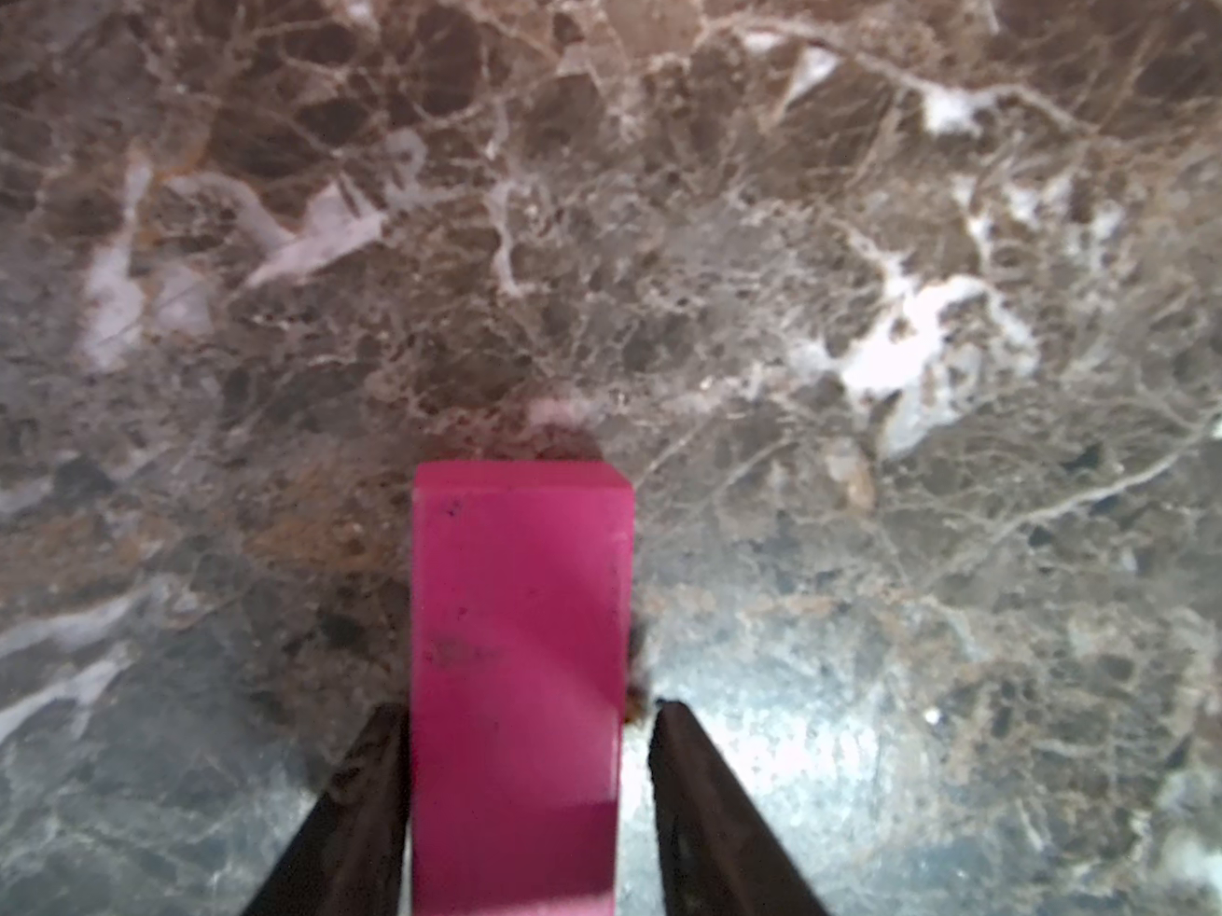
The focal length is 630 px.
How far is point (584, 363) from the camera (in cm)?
9.4
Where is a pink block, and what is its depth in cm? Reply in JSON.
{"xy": [522, 531], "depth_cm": 8.0}
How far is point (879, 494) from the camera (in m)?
0.102
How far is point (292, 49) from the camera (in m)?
0.085
